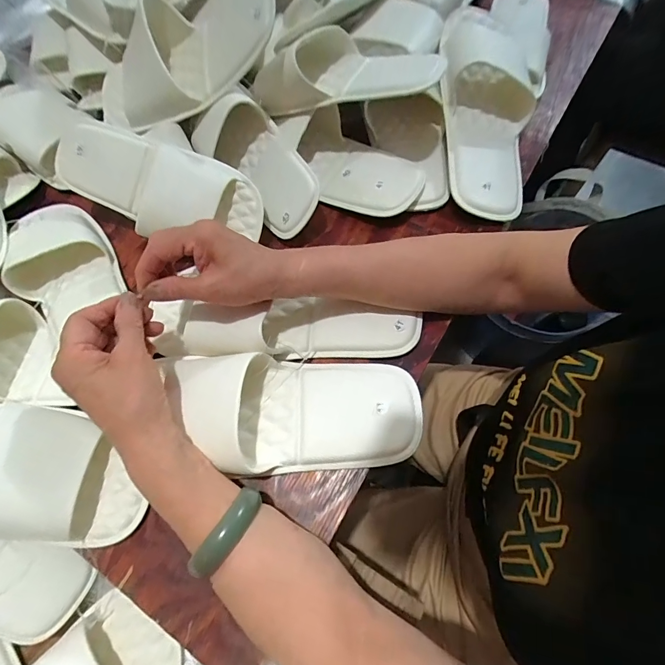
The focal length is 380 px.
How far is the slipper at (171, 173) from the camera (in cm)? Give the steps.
Edges: (54, 158), (262, 222)
Physical span across the view ≈ 23.0 cm
Span in pixels = √((262 - 54)² + (222 - 158)²) = 218 px
Depth = focal length · physical span / span in pixels = 380 · 23.0 / 218 = 40.1 cm
